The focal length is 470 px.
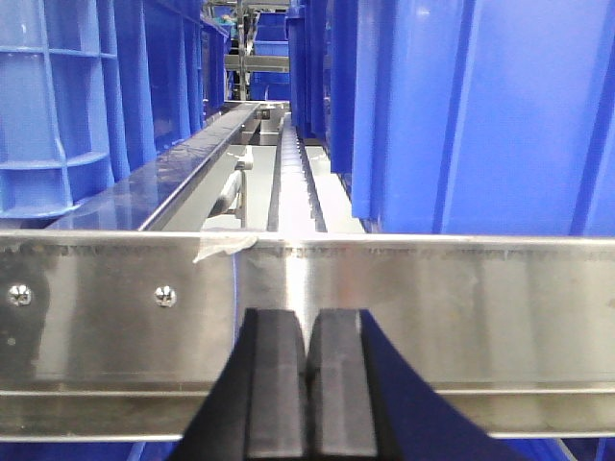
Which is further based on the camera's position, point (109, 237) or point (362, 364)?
point (109, 237)

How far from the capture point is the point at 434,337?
0.693 feet

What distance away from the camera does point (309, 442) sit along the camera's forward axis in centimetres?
7.6

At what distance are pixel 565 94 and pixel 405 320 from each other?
0.12 metres

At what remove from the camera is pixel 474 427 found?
71mm

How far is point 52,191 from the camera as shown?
24.3 centimetres

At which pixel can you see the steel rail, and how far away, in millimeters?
(461, 307), 213 millimeters

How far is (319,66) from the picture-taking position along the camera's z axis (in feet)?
1.63

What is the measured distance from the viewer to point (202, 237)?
0.20 meters

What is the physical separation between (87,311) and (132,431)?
0.06 meters

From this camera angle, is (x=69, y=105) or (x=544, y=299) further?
(x=69, y=105)

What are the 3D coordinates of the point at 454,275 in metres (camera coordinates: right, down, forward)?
(0.067, 0.027, 0.216)

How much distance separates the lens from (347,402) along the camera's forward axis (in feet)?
0.27

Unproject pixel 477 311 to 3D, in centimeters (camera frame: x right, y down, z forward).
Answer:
(7.7, 4.3, 21.3)

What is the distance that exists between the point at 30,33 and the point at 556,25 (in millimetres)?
231

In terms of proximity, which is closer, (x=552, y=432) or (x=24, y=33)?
(x=552, y=432)

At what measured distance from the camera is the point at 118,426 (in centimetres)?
20.8

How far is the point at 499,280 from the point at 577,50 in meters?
0.10
